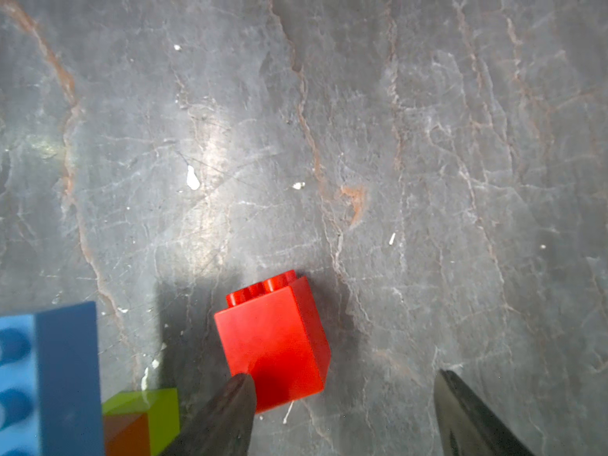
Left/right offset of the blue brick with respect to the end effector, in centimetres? 8.7 centimeters left
